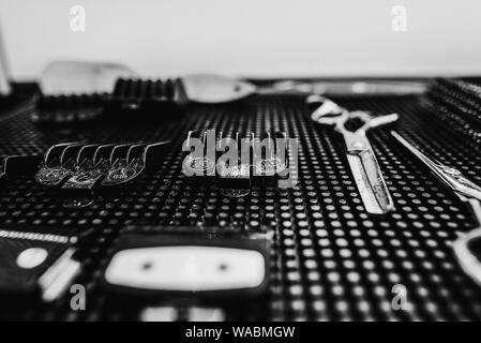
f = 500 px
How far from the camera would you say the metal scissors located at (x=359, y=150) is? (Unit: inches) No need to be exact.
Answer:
10 in
